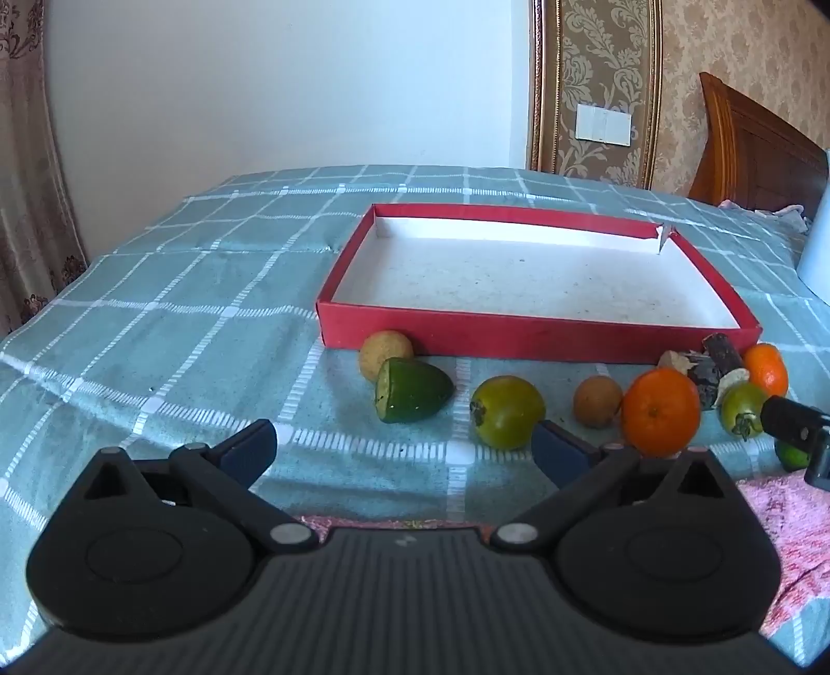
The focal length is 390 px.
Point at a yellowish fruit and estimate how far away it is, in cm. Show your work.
Position in the image: (382, 345)
Edge pixels: (359, 367), (405, 337)
Apparent size = √((405 - 359)² + (367 - 337)²) = 55 px
True size ≈ 2.9 cm
Distance = focal length × true size / apparent size = 390 × 2.9 / 55 = 20.6 cm
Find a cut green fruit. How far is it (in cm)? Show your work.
Position in the image: (410, 390)
Edge pixels: (375, 390), (454, 390)
Apparent size = 454 - 375 = 79 px
True size ≈ 3.9 cm
Distance = focal length × true size / apparent size = 390 × 3.9 / 79 = 19.3 cm
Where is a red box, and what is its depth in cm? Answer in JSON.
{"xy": [471, 280], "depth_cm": 29.8}
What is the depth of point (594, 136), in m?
0.776
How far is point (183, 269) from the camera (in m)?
0.338
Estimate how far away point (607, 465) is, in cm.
8.2
